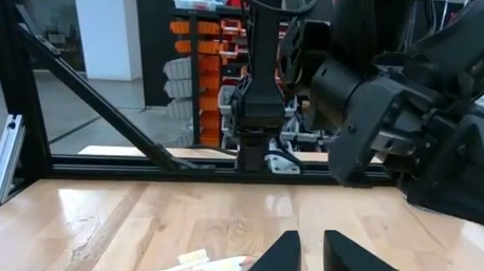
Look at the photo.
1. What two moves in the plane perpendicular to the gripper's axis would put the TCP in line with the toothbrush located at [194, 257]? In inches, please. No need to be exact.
The gripper should go 4 inches to the left and 6 inches down.
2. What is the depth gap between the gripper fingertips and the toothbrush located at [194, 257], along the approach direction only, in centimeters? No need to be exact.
24 centimeters along the approach axis.
